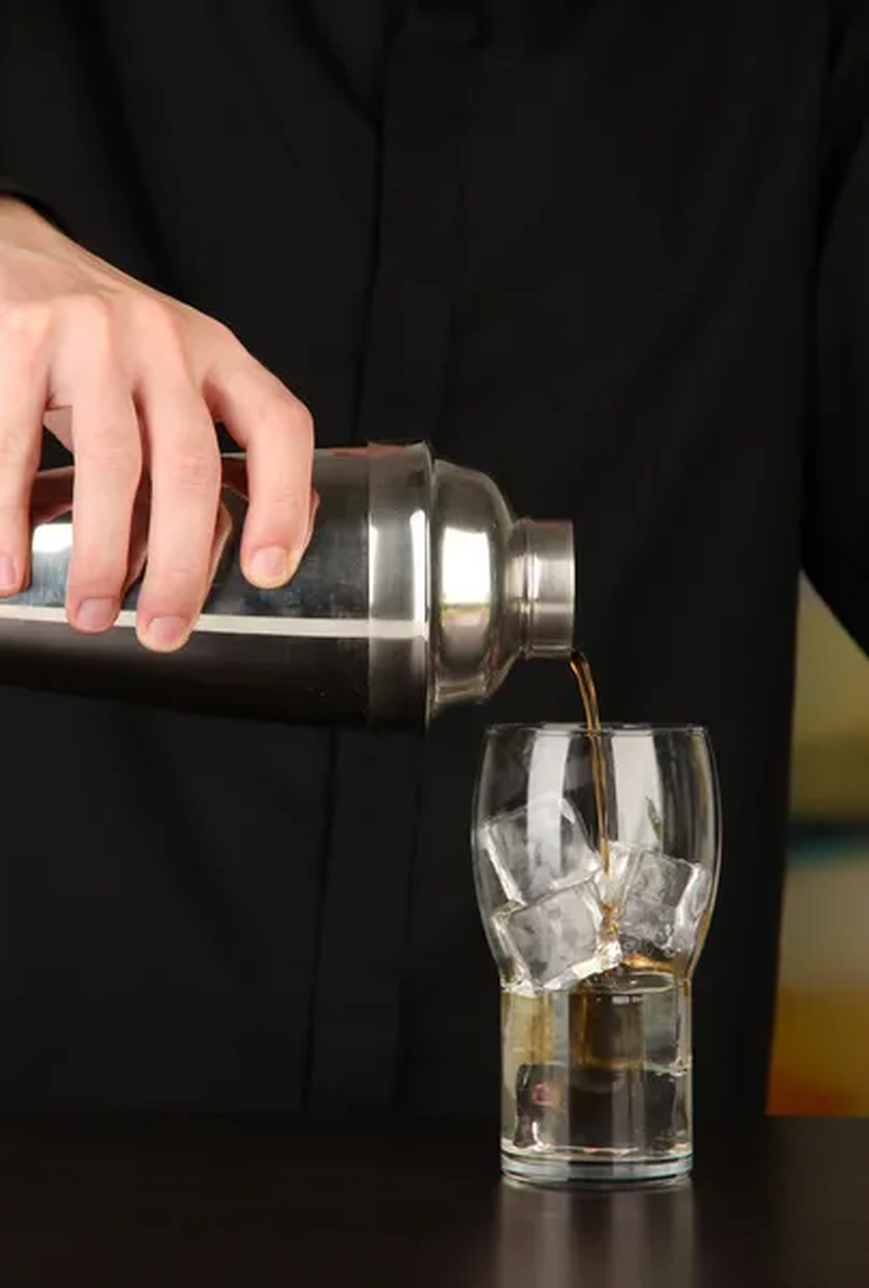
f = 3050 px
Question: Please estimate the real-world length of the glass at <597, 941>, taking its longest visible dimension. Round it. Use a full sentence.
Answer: Judging from the image, the glass at <597, 941> is about 5 in long.

